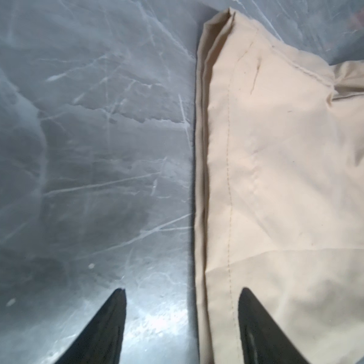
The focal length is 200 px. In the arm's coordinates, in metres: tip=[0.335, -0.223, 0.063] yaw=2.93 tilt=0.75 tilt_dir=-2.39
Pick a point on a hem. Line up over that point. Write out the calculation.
Hem: pixel (219, 189)
Going straight down, the gripper lands at: (146, 273)
Error right in the image ≈ 0.053 m
Error up in the image ≈ 0.055 m
Image right, in the arm's axes = (cos(yaw), sin(yaw)) = (cos(2.93), sin(2.93)) = (-0.978, 0.210)
Image up, in the arm's axes = (-sin(yaw), cos(yaw)) = (-0.210, -0.978)
Move = error right · image right + error up · image up = 0.053 · (-0.978, 0.210) + 0.055 · (-0.210, -0.978) = (-0.063, -0.043) m
Target = tip + move = (0.335, -0.223) + (-0.063, -0.043) = (0.272, -0.266) m
Distance to move = √((-0.063)² + (-0.043)²) = 0.076 m
Lined up before moving (within 0.02 m)? 0.076 ≥ 0.02, so no
